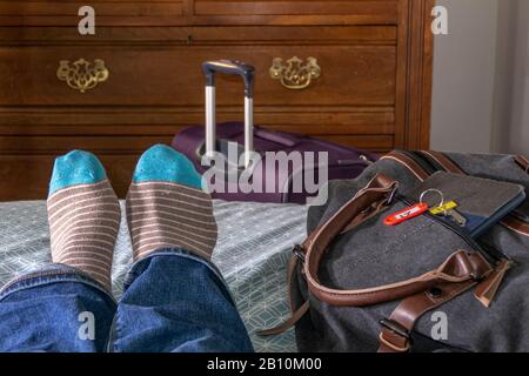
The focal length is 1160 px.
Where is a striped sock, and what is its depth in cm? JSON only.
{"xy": [82, 216], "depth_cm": 174.2}
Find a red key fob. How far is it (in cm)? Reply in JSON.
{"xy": [406, 214], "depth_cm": 157.2}
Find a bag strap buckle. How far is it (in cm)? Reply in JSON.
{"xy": [395, 331], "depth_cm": 142.2}
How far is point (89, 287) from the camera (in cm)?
144.8
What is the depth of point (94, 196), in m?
1.793
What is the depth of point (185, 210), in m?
1.782
